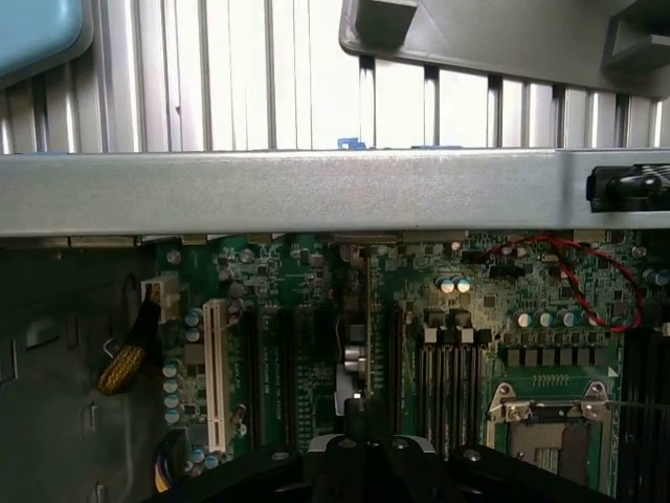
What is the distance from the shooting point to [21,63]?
21.7 cm

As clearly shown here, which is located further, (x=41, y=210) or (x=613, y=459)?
(x=613, y=459)

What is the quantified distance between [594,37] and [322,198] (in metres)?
0.255

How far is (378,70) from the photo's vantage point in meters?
0.247

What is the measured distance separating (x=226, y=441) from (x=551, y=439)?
194mm

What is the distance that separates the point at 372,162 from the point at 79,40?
0.720ft

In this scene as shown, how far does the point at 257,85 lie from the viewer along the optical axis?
24.4 centimetres

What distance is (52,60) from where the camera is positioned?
0.222 metres

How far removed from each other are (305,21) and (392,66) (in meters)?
0.058

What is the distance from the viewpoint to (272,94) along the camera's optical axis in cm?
24.5

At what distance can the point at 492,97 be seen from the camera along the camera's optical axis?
9.93 inches

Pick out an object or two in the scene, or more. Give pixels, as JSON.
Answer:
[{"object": "red wire", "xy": [587, 282]}]

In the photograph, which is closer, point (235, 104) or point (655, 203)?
point (655, 203)

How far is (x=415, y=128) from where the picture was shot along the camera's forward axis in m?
0.249

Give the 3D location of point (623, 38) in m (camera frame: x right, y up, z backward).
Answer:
(0.167, 0.126, -0.236)

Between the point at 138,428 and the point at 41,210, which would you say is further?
the point at 138,428

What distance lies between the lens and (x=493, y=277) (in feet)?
0.785

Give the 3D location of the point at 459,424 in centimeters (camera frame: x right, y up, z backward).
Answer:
(7.5, -10.1, -24.6)
